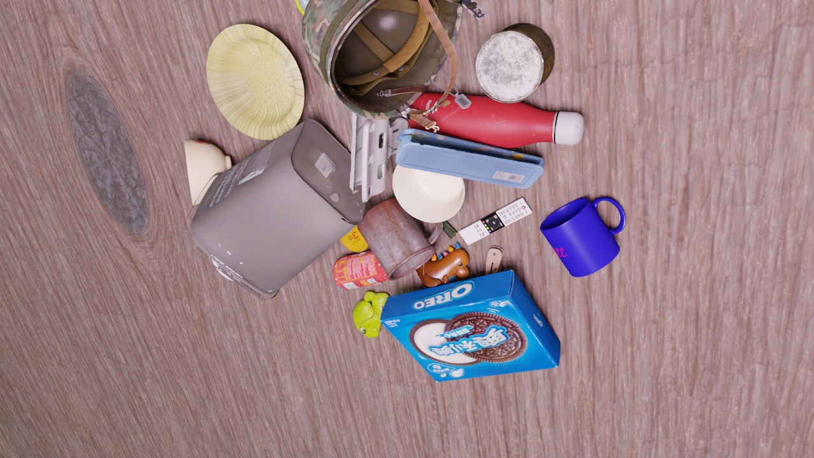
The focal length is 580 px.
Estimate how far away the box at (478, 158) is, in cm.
81.1
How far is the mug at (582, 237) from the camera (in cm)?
83.2
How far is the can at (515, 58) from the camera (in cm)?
76.4
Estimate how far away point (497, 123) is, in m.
0.78
